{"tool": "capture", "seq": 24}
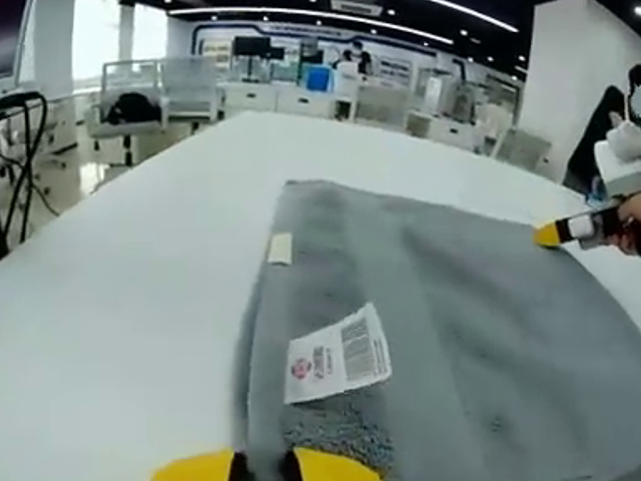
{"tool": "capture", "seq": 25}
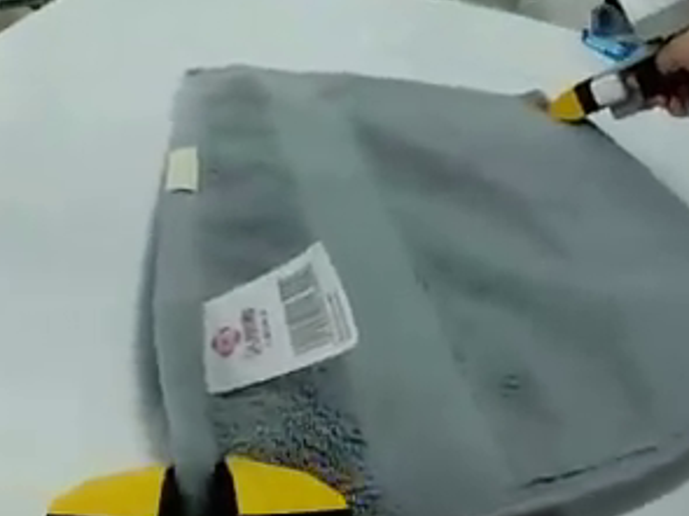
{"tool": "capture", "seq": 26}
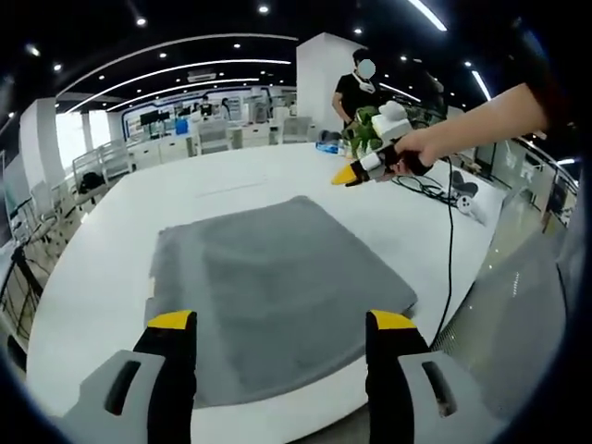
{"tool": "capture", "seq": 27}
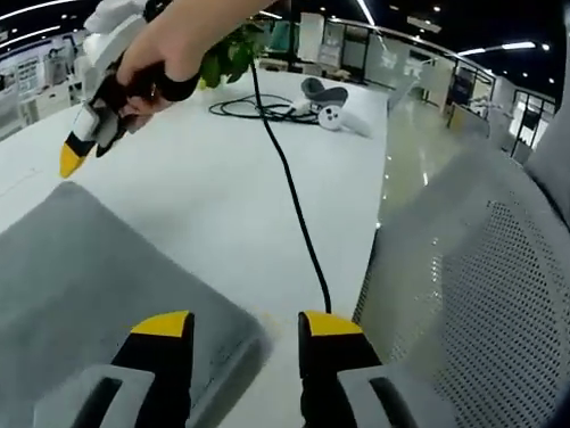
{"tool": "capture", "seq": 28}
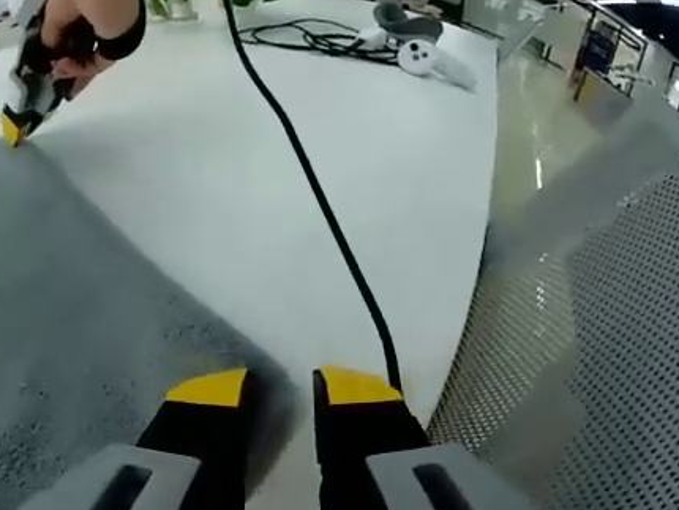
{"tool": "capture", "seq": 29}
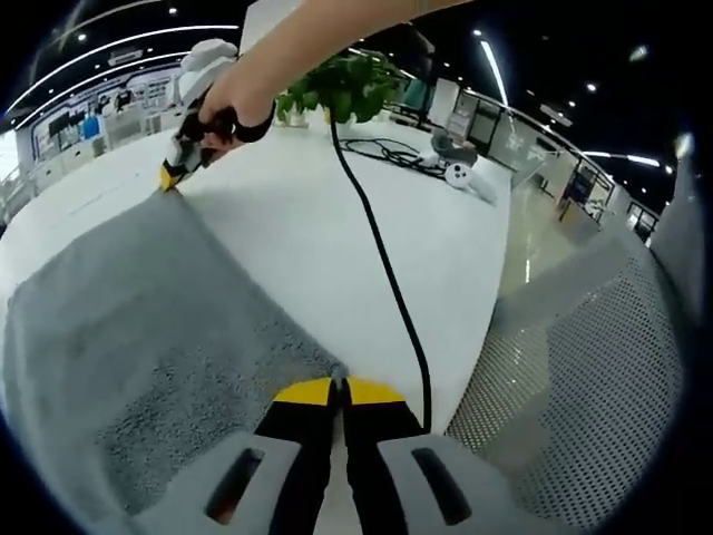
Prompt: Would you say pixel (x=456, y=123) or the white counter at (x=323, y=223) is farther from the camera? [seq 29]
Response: Pixel (x=456, y=123).

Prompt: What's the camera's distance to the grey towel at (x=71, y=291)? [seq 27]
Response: Around 150mm.

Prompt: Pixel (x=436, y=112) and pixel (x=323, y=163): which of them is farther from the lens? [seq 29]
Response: Pixel (x=436, y=112).

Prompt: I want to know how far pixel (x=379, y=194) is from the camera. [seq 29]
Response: Around 351mm.

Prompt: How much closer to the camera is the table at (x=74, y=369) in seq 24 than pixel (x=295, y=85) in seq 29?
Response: 360mm.

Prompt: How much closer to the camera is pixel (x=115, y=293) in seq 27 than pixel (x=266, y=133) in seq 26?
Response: 2491mm.

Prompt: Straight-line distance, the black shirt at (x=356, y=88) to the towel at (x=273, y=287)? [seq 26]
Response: Around 1779mm.

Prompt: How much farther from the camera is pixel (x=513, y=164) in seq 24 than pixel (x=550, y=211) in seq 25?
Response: 2379mm.

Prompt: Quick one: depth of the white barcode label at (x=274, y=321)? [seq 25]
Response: Around 160mm.

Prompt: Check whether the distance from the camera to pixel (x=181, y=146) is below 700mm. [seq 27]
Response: Yes.

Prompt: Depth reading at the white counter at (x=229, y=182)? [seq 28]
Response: Around 222mm.

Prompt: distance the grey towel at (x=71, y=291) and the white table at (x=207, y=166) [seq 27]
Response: Around 262mm.

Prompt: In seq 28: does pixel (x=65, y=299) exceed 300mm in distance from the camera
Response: No.

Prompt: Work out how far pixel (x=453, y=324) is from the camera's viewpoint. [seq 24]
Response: Around 198mm.

